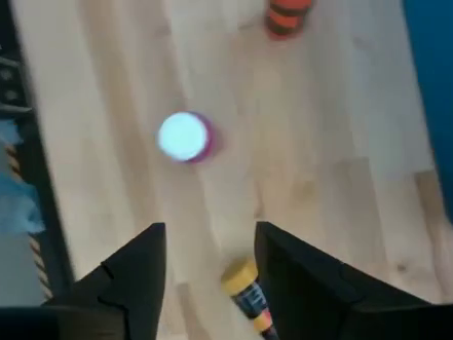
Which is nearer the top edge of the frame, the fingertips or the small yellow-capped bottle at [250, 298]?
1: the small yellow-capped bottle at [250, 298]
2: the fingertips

2

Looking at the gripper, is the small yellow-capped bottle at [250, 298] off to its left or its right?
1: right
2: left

1

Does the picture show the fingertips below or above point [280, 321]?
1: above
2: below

1

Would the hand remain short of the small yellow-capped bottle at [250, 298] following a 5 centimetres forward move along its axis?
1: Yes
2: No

1

